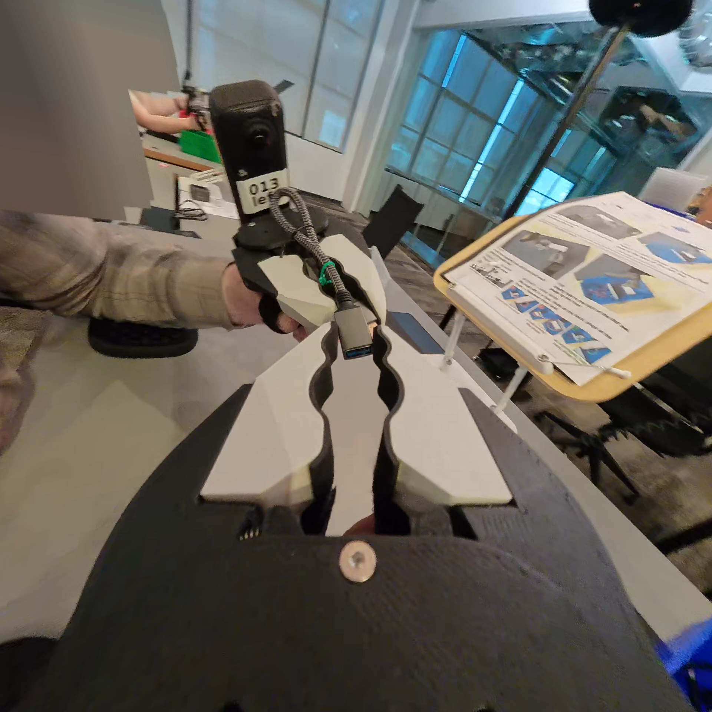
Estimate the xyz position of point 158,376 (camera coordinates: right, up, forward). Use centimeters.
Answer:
(-25.4, -2.7, 38.4)

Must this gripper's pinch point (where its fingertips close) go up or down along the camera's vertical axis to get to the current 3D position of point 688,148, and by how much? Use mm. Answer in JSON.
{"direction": "up", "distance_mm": 2255}

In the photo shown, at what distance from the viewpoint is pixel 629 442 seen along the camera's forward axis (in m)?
2.300

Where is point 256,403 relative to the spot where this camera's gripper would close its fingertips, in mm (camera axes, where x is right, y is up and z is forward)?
(-29, -28, -66)

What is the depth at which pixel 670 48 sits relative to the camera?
2.487m

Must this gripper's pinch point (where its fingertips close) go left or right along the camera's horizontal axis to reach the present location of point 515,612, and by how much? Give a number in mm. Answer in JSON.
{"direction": "right", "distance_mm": 23}

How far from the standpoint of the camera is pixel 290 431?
0.078 m

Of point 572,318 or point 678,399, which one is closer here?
point 572,318

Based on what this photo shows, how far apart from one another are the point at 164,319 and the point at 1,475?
19.9cm

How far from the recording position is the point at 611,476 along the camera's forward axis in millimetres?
1885

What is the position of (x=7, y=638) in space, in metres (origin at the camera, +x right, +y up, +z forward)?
(-0.224, -0.182, 0.192)

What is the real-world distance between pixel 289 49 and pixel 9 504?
562.3 cm

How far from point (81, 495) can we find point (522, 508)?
1.160ft

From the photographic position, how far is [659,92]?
3.062 meters

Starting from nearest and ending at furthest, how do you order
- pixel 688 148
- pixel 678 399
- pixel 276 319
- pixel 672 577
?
pixel 276 319
pixel 672 577
pixel 678 399
pixel 688 148

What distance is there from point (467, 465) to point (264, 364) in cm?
43.2

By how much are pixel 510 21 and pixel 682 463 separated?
4266mm

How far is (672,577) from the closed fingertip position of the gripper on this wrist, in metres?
0.601

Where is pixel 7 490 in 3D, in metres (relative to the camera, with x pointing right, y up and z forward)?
(-0.290, -0.112, 0.248)

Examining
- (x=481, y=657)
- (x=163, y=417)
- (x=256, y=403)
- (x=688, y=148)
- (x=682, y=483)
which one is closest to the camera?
(x=481, y=657)

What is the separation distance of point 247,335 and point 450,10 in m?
5.163

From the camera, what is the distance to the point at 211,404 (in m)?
0.380

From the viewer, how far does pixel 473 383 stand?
621 mm

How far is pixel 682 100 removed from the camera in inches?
118.81

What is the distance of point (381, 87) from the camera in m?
4.453

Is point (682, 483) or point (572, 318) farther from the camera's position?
point (682, 483)
